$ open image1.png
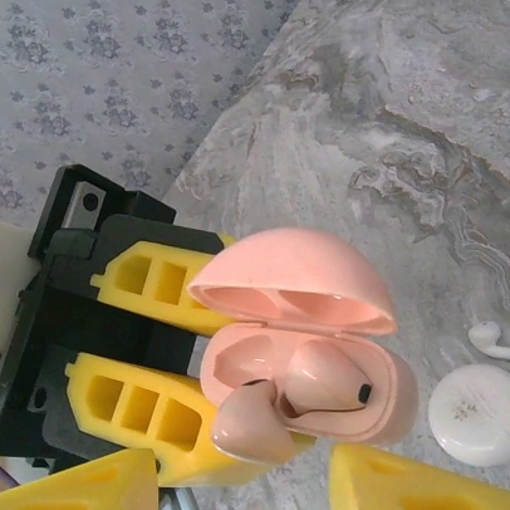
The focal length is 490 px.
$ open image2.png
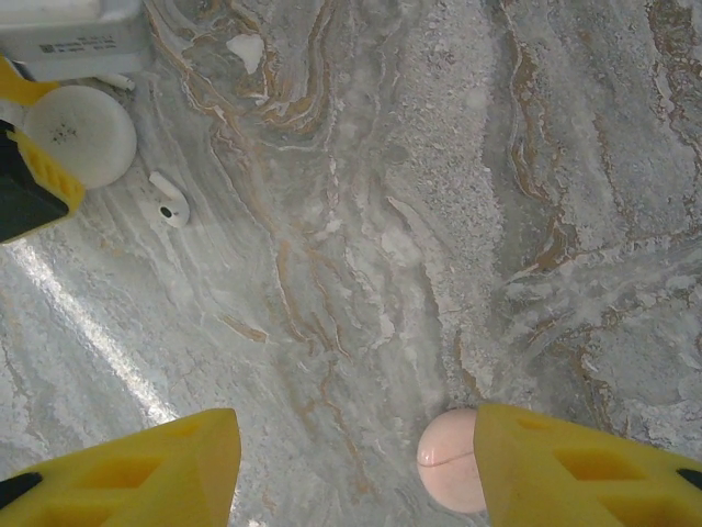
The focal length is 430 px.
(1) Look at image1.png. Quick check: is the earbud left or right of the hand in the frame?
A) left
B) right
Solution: B
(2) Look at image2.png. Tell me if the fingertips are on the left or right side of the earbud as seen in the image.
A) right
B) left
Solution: A
